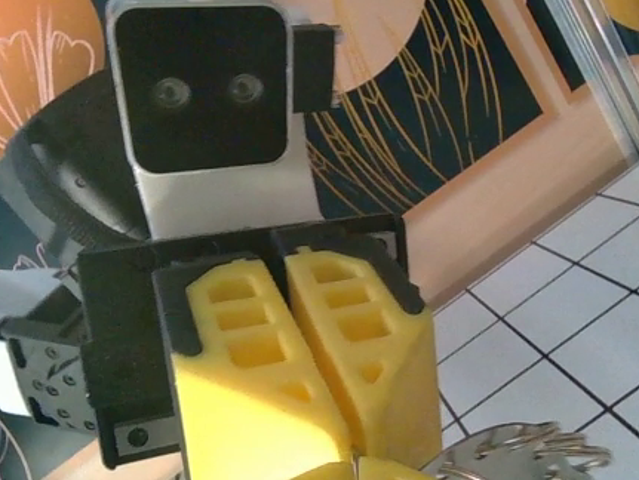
Please tell me the depth of pixel (381, 86) as seen from the camera. [inches] -> 28.2 in
Estimate, in the real 3D scene, the distance from pixel (601, 242) to pixel (135, 399). [inches] -> 22.9 in
camera to pixel (430, 200) distance pls
[inches] -> 29.6 in
camera to pixel (565, 384) distance pls
[inches] -> 18.8 in
